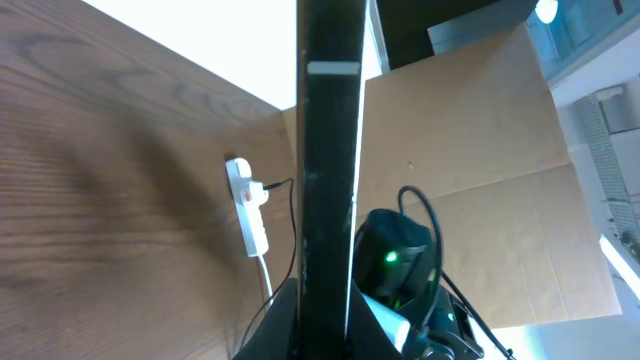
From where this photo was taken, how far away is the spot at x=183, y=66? 62.3 cm.
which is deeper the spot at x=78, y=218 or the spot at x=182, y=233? The spot at x=182, y=233.
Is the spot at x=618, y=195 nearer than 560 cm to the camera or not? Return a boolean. True
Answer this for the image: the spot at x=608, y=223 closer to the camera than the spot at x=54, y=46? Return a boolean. False
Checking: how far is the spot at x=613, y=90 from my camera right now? 260.2 cm.
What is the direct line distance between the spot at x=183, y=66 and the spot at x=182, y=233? 32.9 cm.
